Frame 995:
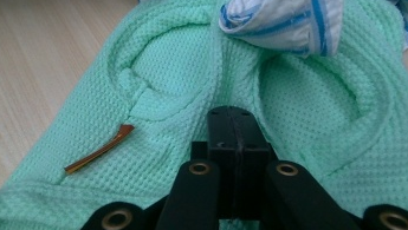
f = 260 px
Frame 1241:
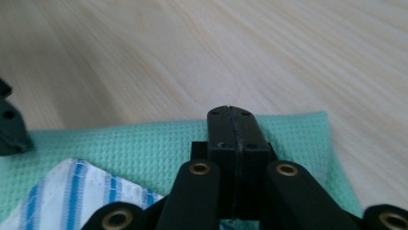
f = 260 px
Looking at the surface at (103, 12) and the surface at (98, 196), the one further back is the surface at (103, 12).
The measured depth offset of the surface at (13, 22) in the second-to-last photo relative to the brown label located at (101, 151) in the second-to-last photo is 2.9 inches.
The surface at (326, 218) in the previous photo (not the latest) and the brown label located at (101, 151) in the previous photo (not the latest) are 3.0 inches apart.
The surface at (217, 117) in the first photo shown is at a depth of 3.6 inches.
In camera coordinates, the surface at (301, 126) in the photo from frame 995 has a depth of 3.8 inches.
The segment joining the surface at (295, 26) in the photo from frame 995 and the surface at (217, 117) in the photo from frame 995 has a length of 1.8 inches.
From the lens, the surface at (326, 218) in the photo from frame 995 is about 2.1 inches away.
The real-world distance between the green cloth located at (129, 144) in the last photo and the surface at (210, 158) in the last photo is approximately 1.7 inches.
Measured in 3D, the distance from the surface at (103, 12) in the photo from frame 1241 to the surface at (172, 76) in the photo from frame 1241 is 3.4 inches.
